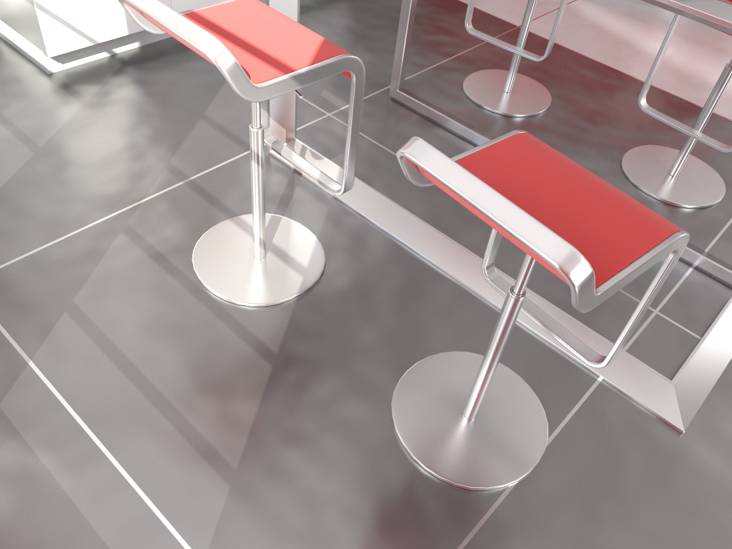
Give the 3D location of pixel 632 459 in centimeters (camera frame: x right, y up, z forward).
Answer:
(70, -48, 166)

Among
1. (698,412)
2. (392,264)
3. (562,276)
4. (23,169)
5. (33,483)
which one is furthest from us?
(23,169)

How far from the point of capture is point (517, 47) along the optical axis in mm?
2659

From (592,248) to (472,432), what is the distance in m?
0.73

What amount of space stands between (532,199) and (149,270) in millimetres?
1259

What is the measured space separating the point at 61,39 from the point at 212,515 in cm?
211

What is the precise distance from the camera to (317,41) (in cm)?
153

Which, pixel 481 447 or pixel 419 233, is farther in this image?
pixel 419 233

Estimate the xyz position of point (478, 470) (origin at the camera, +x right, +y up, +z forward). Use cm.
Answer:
(28, -49, 158)

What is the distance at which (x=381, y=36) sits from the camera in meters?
3.28

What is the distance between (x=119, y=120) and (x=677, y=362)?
2.18m

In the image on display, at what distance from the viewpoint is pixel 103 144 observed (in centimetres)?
238

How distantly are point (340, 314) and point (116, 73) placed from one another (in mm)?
1652

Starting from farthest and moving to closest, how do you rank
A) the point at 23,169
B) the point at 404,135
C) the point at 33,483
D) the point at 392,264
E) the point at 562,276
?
the point at 404,135 → the point at 23,169 → the point at 392,264 → the point at 33,483 → the point at 562,276

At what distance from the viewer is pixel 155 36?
9.77 ft

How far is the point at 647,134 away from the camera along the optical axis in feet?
9.33

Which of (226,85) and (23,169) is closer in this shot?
(23,169)

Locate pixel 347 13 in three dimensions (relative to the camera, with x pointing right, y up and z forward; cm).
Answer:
(-10, 142, 343)

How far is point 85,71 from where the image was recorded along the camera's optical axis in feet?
9.00

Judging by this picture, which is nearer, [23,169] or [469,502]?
[469,502]

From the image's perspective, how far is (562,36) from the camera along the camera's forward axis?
3505 mm

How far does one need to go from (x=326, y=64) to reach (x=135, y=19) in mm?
463

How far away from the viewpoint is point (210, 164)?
2365mm
